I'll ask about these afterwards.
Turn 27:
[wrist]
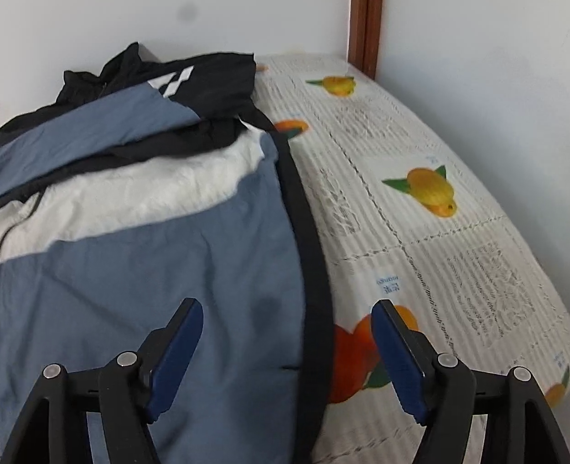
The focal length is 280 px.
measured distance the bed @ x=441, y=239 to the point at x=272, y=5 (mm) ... 564
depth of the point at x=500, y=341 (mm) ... 152
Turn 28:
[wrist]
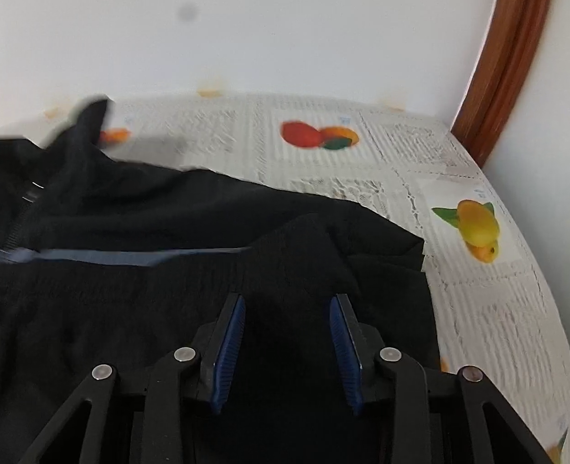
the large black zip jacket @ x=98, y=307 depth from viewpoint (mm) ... 142
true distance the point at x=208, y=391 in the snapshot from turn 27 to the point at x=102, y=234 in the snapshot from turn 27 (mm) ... 154
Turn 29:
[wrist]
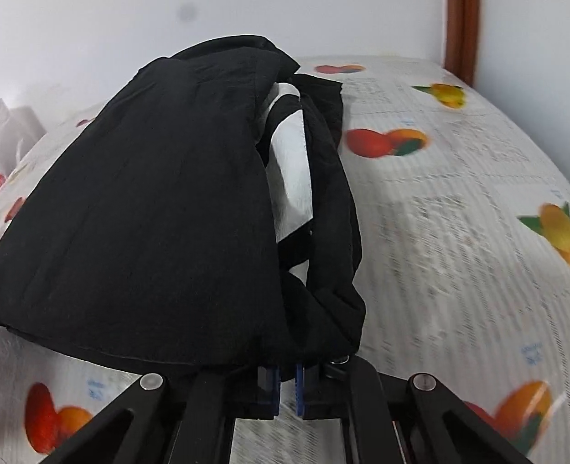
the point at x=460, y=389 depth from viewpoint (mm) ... 113
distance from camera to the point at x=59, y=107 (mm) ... 520
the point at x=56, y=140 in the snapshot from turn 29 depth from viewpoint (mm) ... 450
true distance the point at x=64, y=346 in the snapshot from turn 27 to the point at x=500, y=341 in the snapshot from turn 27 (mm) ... 310
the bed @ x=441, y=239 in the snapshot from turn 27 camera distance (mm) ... 209
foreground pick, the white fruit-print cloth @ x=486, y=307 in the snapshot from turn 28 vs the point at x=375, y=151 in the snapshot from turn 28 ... white fruit-print cloth @ x=486, y=307 in the snapshot from turn 28
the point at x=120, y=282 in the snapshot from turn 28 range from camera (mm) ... 153
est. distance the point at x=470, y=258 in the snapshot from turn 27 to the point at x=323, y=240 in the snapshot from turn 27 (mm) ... 127
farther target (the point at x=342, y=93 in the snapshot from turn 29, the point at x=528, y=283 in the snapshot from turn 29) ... point at x=342, y=93 in the snapshot from turn 29
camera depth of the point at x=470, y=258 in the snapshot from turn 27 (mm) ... 196
